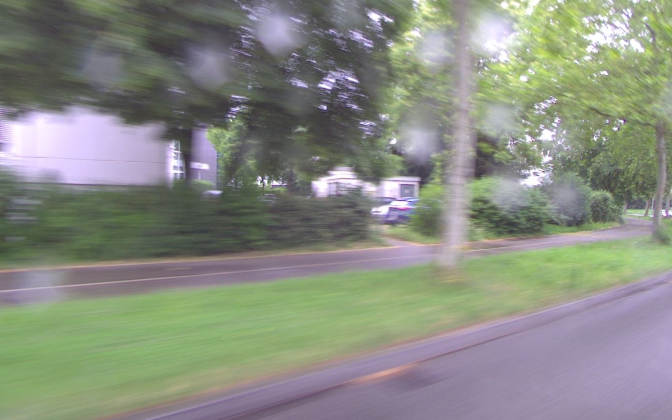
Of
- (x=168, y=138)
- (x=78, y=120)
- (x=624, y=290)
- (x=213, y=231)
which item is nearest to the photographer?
(x=624, y=290)

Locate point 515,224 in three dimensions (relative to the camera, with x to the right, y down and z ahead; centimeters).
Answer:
(882, 71, 2403)

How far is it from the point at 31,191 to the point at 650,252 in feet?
55.0

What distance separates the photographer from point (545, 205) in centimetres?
2572

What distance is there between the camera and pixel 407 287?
8.23m

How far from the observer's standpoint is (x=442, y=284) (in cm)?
834

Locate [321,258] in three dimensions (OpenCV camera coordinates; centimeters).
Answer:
(-37, 123, 1300)

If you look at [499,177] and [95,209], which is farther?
[499,177]

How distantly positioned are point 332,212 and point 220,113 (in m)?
5.27

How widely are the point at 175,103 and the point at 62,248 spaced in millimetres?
3942

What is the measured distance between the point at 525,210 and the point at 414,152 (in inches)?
521

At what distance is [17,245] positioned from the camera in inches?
416

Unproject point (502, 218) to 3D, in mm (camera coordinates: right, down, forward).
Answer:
(8101, 395, 23754)

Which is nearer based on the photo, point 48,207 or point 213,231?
point 48,207

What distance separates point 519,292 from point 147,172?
1698cm

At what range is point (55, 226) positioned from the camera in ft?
35.2

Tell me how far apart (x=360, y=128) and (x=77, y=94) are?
30.2 ft

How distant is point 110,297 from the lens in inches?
267

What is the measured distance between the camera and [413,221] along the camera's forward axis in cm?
2077

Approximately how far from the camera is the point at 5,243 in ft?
33.4

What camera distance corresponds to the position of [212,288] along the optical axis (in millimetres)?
7512

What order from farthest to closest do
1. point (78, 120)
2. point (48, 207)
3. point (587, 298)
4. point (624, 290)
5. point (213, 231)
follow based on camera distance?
point (78, 120) > point (213, 231) > point (48, 207) > point (624, 290) > point (587, 298)

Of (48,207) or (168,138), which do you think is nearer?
(48,207)
